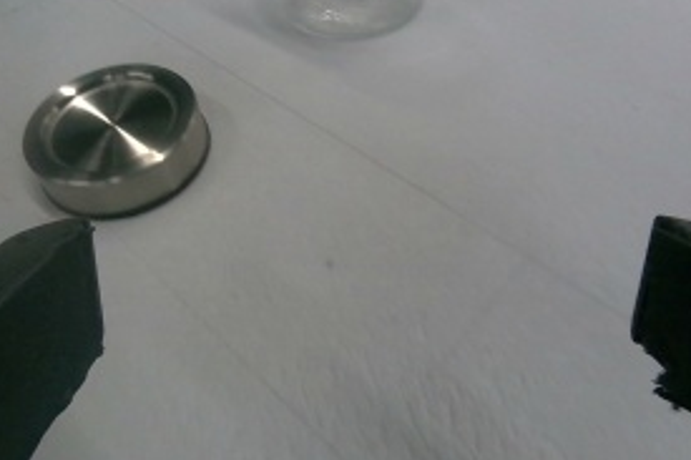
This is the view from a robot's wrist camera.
How broad is the lid? Tell me briefly.
My estimate is 68 mm.
